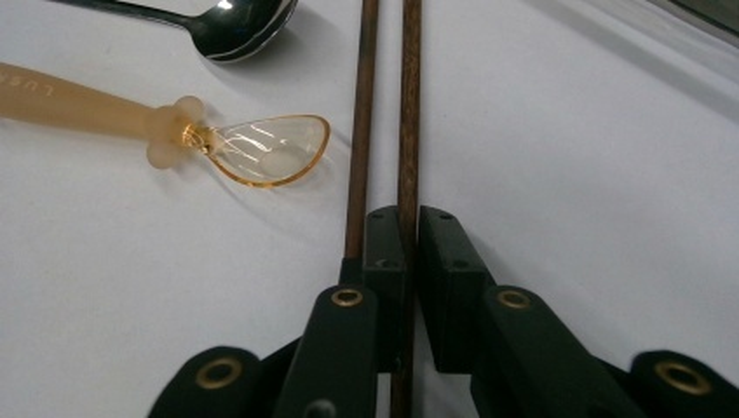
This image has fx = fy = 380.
- the point at <328, 246> depth estimate: 11.2 centimetres.
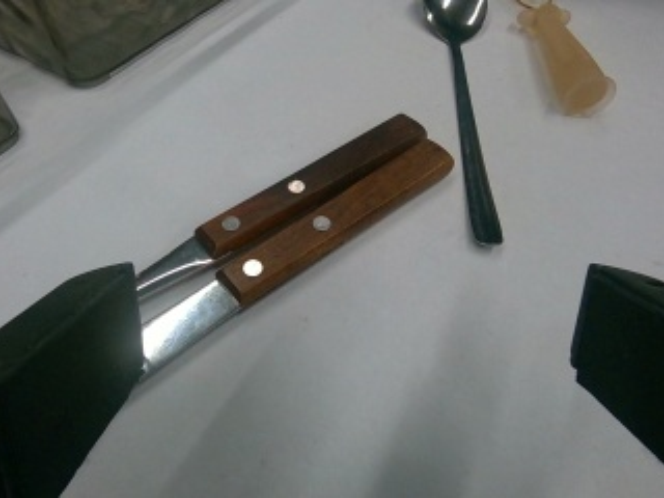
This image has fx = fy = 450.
- the point at <391, 125> depth estimate: 17.8 centimetres.
